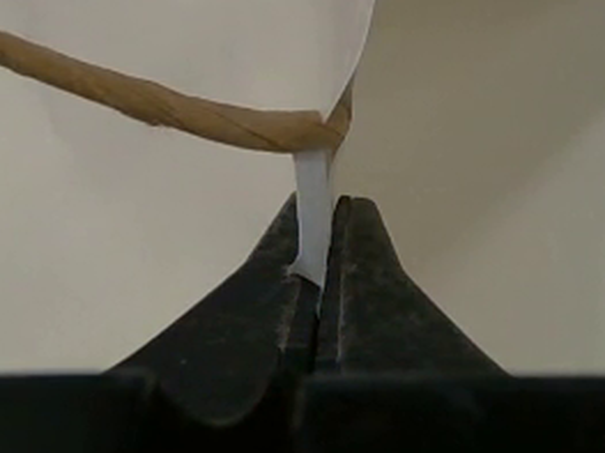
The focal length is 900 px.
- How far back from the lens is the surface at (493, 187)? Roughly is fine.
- 29 centimetres
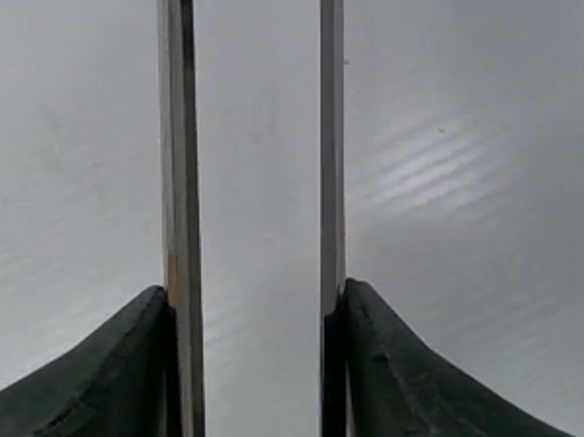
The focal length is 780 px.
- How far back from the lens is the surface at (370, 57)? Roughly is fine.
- 25 centimetres
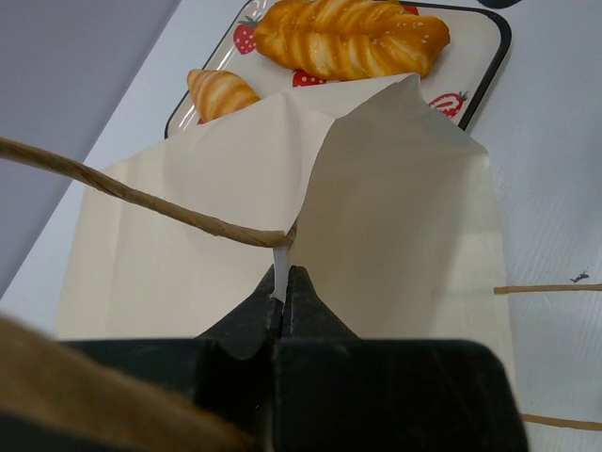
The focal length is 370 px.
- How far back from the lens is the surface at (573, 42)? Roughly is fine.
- 33 centimetres
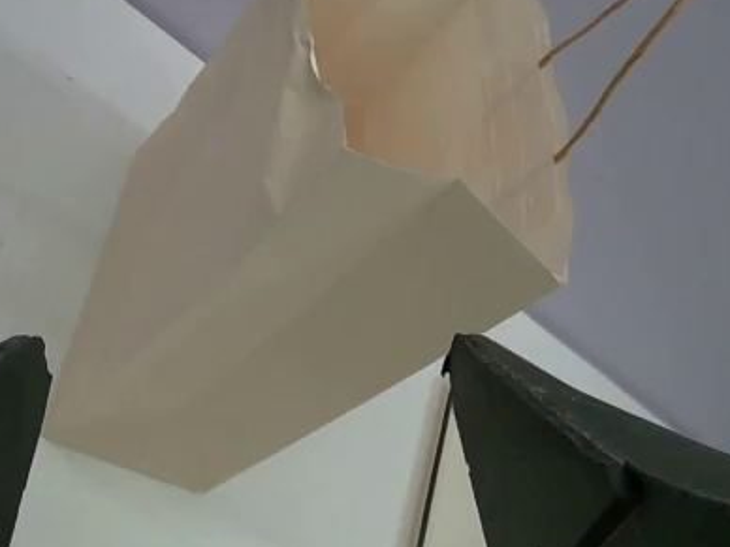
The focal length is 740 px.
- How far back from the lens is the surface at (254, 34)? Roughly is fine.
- 36 centimetres
